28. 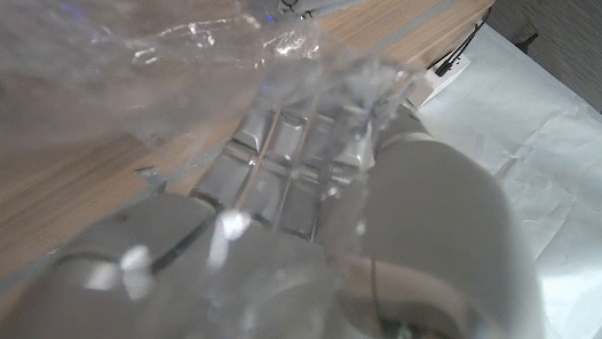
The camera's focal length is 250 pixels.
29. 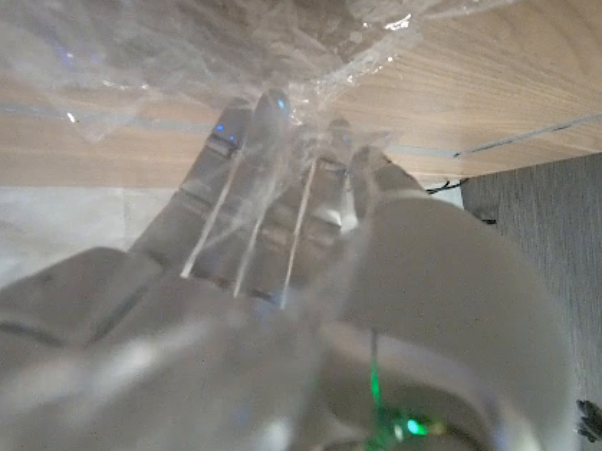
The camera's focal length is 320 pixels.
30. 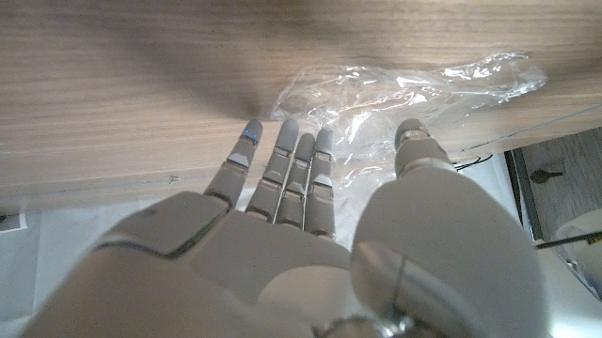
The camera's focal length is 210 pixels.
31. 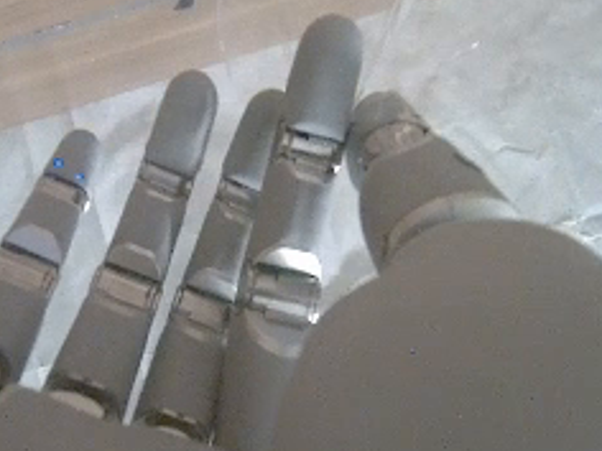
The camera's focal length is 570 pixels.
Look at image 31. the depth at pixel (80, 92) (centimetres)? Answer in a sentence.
Measured from the camera, pixel (80, 92) is 53.5 centimetres away.

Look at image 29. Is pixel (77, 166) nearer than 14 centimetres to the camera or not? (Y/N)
N

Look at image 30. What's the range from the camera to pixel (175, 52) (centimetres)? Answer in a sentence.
From where the picture was taken, pixel (175, 52) is about 10.3 centimetres away.

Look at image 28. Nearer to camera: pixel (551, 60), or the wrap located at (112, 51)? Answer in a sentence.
Of pixel (551, 60) and the wrap located at (112, 51), the lower depth value goes to the wrap located at (112, 51).

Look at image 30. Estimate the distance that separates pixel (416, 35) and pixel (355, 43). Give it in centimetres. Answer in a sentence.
The Euclidean distance from pixel (416, 35) to pixel (355, 43) measures 3.3 centimetres.

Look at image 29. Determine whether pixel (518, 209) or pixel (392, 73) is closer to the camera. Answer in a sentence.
Between pixel (518, 209) and pixel (392, 73), the lens is nearest to pixel (392, 73).

